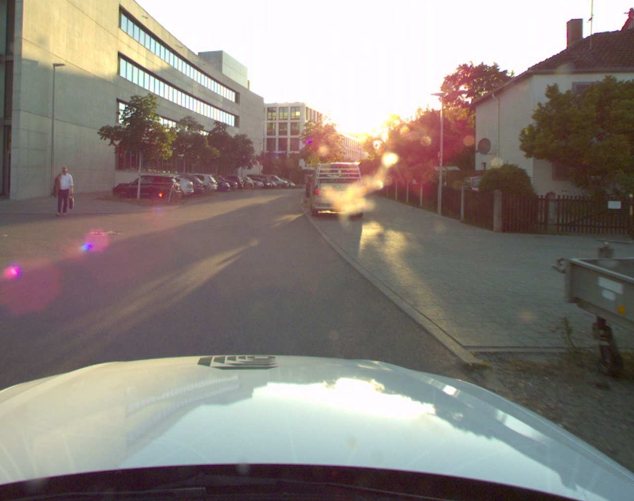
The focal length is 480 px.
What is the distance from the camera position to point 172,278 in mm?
6996

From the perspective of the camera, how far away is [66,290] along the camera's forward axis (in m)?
6.10

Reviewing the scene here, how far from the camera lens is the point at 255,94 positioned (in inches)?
2938

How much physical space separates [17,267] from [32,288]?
6.15 ft

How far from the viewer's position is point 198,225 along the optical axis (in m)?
14.2

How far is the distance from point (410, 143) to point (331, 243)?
26156mm

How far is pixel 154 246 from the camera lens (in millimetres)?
10070

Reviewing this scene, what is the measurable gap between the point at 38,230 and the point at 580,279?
12.8 metres

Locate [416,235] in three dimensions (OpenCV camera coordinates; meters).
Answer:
(2.46, -0.45, 13.06)

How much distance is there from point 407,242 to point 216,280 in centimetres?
572

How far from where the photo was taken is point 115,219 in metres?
15.7

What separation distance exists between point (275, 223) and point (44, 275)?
29.2 feet

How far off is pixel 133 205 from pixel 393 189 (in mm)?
14975

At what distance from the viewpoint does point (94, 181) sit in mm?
28937

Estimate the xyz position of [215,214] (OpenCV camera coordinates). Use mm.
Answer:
(-4024, -1365, 18273)

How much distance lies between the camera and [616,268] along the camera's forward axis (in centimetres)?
420

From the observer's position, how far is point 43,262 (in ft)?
25.9

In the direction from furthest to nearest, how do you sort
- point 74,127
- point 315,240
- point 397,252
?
1. point 74,127
2. point 315,240
3. point 397,252

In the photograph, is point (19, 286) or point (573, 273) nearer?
point (573, 273)

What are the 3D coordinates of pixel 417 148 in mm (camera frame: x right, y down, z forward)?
(6976, -7247, 35069)

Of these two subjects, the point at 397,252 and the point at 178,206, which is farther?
the point at 178,206

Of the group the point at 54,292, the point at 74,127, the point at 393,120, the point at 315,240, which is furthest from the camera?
the point at 393,120

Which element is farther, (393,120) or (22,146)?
(393,120)
